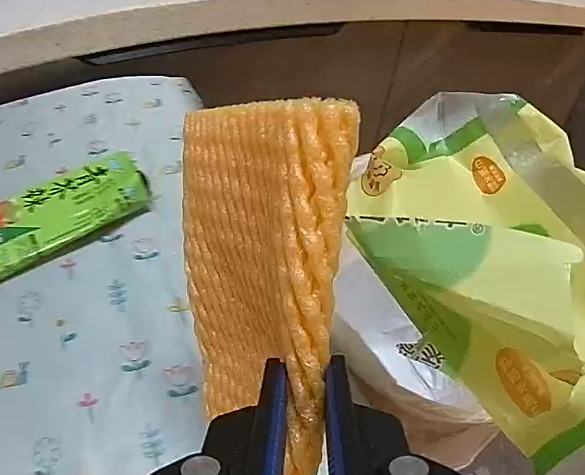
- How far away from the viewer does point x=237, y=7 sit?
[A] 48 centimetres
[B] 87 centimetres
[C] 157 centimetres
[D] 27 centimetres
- [A]
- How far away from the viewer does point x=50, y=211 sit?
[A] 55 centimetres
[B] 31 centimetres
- [B]
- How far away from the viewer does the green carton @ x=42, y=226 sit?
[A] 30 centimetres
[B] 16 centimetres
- [A]
